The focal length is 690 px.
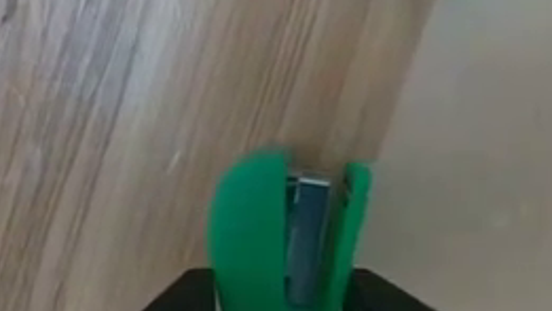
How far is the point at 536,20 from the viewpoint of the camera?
0.11 meters

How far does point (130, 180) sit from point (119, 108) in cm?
1.2

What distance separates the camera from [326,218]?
11.2cm

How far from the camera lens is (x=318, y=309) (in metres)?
0.11

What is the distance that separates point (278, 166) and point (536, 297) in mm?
50

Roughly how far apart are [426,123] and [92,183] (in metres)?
0.06

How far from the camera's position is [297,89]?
11.5 cm

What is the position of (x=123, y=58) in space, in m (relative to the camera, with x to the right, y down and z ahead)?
(-0.026, -0.016, 0.114)

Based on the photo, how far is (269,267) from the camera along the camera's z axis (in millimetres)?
106

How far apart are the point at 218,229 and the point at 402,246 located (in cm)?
3.2

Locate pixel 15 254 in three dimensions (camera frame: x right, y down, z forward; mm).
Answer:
(-46, 18, 117)

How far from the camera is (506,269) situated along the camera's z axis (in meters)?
0.12

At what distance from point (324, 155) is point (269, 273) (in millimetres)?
23

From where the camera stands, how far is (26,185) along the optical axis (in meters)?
0.12

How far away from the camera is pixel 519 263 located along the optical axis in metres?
0.12

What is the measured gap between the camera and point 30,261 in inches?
4.63

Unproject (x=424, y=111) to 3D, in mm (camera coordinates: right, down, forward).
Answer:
(24, -7, 116)
